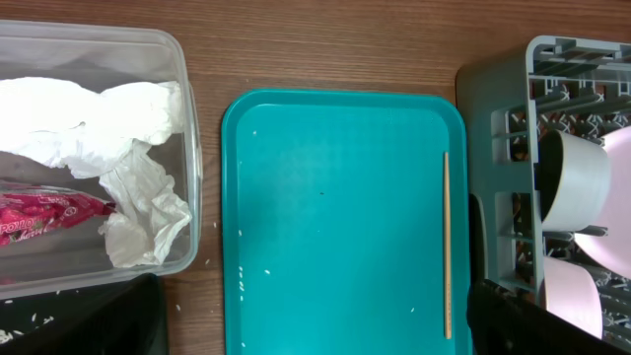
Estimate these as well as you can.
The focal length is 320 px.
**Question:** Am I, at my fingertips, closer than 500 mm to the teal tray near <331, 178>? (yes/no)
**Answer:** Yes

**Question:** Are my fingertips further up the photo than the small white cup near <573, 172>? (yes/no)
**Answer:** No

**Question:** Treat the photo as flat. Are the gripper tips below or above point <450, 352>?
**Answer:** Above

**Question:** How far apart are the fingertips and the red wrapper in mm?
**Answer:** Approximately 256 mm

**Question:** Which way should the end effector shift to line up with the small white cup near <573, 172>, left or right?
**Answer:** Right

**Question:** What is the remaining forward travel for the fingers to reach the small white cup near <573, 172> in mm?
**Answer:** Approximately 218 mm

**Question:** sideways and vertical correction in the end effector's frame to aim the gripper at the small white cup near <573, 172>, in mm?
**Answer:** Right 258 mm / down 62 mm

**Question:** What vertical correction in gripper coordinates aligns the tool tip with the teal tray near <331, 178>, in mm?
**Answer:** Down 97 mm

